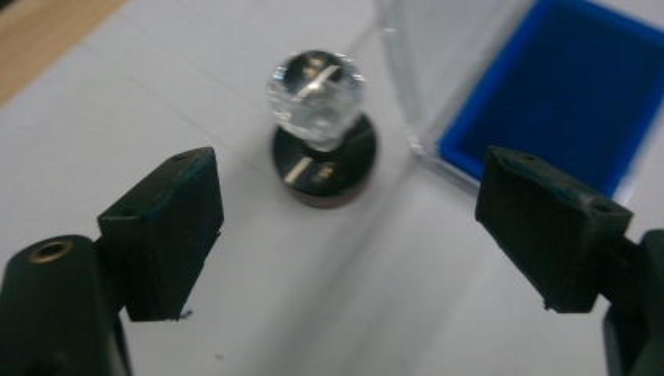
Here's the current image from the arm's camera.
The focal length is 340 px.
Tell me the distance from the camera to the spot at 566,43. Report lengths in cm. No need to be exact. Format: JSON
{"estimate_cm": 19}
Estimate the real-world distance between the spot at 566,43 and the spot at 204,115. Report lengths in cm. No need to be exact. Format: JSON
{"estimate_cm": 21}
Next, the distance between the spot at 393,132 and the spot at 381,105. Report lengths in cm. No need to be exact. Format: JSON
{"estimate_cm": 2}
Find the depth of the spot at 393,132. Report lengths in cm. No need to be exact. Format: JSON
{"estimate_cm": 19}
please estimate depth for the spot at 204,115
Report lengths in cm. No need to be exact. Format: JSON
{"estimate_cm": 20}
